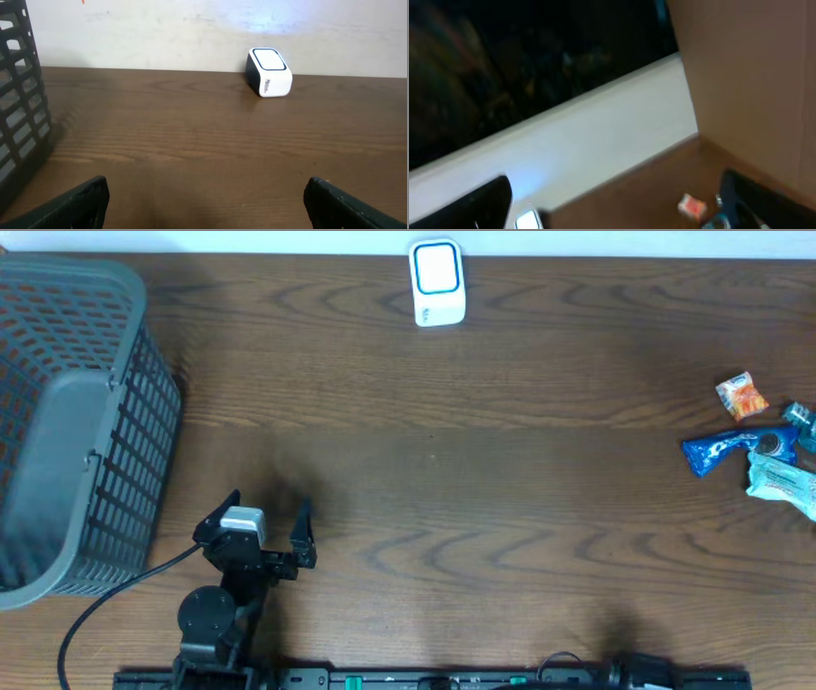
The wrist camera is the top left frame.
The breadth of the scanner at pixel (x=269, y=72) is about 12.3 cm.
